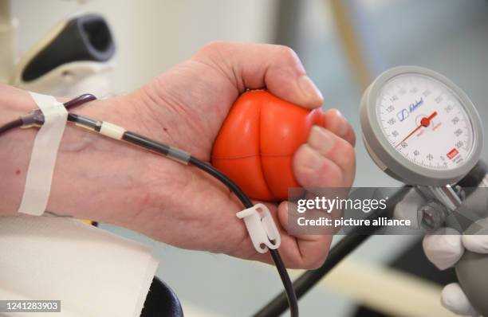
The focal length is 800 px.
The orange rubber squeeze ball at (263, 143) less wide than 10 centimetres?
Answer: yes
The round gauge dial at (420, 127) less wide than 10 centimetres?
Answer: yes
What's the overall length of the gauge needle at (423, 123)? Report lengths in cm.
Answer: roughly 3 centimetres
